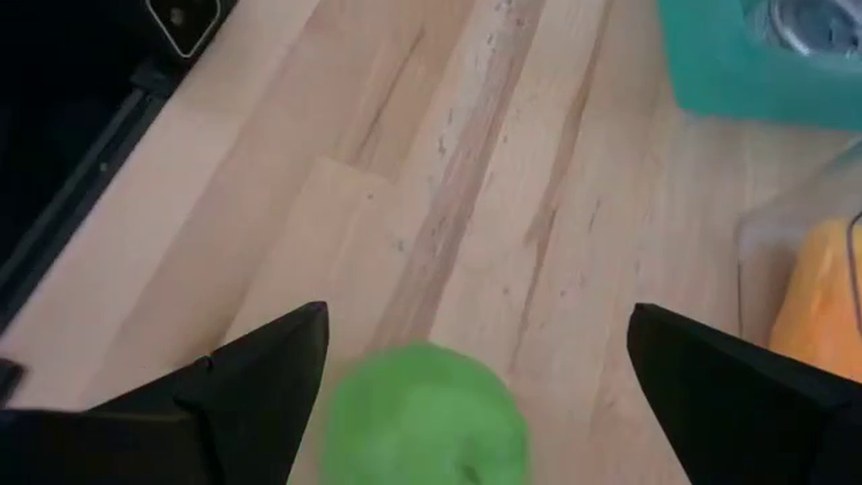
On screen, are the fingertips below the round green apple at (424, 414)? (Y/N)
N.
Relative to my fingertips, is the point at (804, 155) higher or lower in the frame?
Higher.
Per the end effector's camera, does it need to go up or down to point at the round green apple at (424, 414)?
Down.
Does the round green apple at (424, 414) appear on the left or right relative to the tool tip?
Left.
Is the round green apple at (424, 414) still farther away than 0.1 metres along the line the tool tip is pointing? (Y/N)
N.
